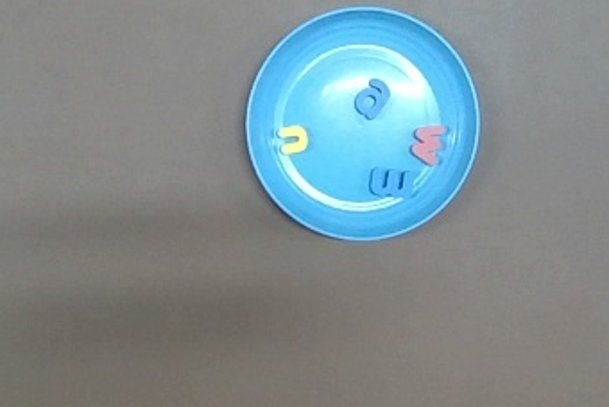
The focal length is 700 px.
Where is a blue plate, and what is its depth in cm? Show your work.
Pixel: (366, 121)
Endpoints: (280, 207), (444, 42)
Apparent span = √((444 − 280)² + (207 − 42)²) = 233 px
Physical span ≈ 19.8 cm
Depth = focal length × physical span / apparent span = 700 × 19.8 / 233 = 59.5 cm
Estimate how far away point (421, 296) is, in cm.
62.5
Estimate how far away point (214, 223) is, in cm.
62.4
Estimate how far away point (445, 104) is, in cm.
59.8
